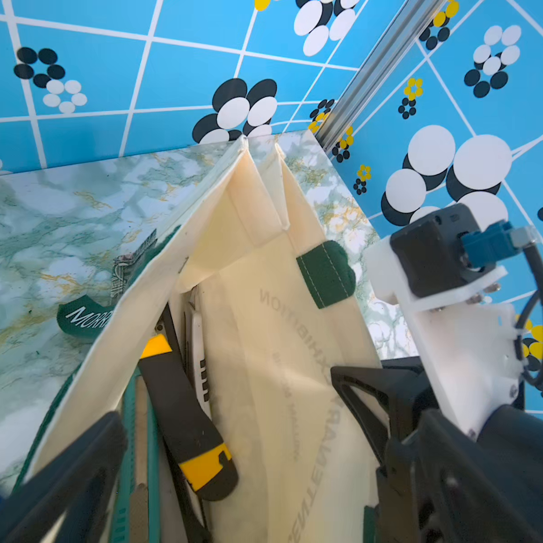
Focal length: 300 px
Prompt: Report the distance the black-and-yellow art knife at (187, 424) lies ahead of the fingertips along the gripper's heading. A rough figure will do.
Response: 5 inches

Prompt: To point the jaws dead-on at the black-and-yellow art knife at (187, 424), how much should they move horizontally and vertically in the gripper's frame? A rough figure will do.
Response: 3 inches to the left; 6 inches down

